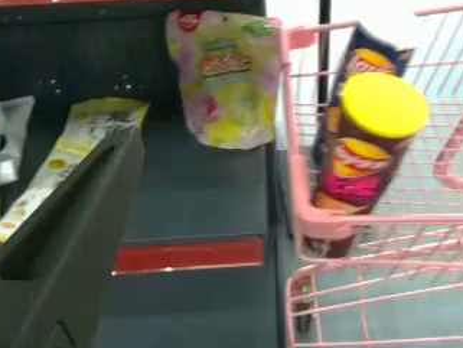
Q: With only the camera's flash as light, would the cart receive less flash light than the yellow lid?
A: Yes
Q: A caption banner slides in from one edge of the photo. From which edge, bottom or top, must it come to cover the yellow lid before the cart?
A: Top
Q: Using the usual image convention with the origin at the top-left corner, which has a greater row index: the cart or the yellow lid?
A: The cart
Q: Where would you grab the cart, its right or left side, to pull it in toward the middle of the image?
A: Left
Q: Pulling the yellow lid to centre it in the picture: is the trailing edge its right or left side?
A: Right
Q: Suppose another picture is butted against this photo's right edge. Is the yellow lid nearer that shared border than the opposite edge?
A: Yes
